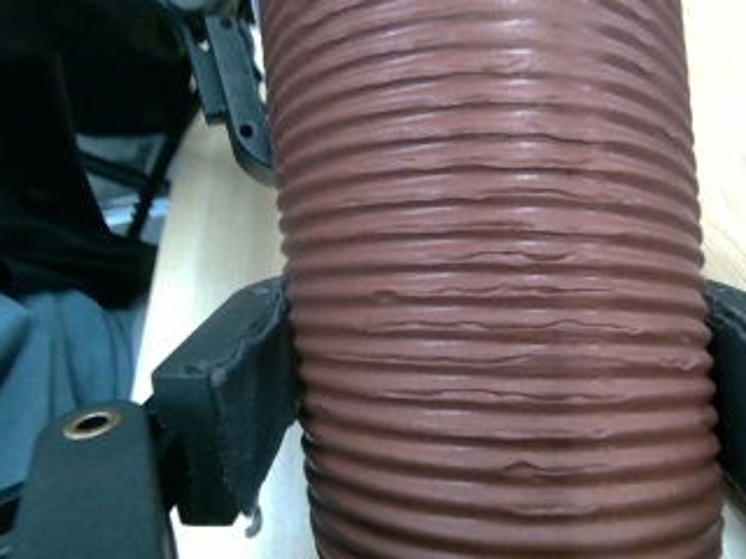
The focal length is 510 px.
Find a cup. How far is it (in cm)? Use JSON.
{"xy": [497, 289], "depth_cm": 6.3}
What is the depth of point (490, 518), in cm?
6.0
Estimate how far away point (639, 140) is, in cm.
6.9
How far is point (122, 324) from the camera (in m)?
0.31
